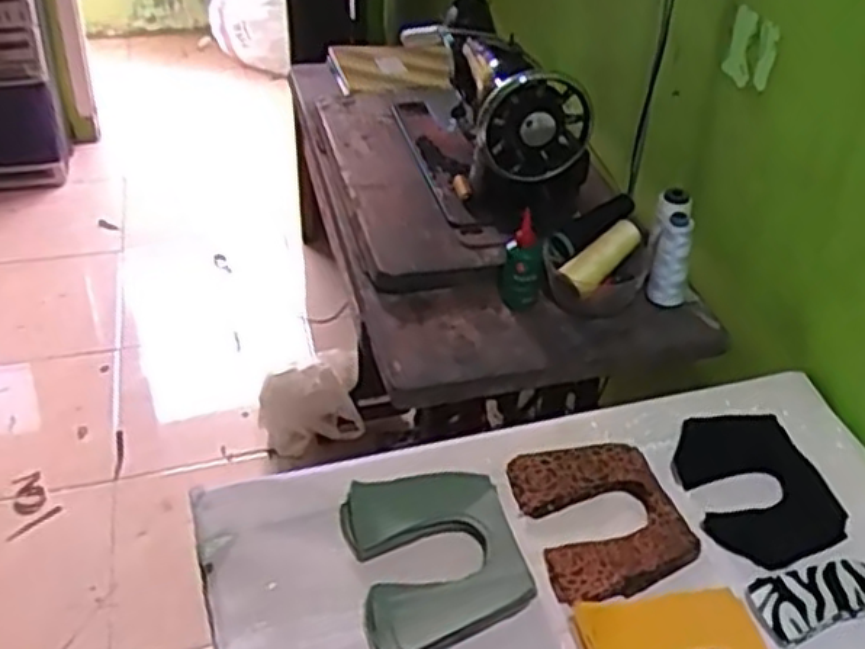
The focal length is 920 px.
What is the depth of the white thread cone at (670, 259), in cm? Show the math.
Opposite edges: (674, 212), (666, 307)
Actual size ≈ 11.0 cm
Size in the image = √((674 − 666)² + (307 − 212)²) = 95 px
Distance from the camera = focal length × actual size / size in the image = 920 × 11.0 / 95 = 106.5 cm
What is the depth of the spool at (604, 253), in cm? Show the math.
Opposite edges: (571, 284), (639, 229)
Actual size ≈ 10.0 cm
Size in the image = √((639 − 571)² + (284 − 229)²) = 87 px
Distance from the camera = focal length × actual size / size in the image = 920 × 10.0 / 87 = 105.7 cm
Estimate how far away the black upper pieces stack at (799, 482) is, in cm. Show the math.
Opposite edges: (693, 417), (791, 564)
Actual size ≈ 16.2 cm
Size in the image = √((791 − 693)² + (564 − 417)²) = 177 px
Distance from the camera = focal length × actual size / size in the image = 920 × 16.2 / 177 = 84.2 cm
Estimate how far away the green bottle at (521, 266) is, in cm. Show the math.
Opposite edges: (523, 212), (523, 310)
Actual size ≈ 11.1 cm
Size in the image = 310 − 212 = 98 px
Distance from the camera = focal length × actual size / size in the image = 920 × 11.1 / 98 = 104.2 cm
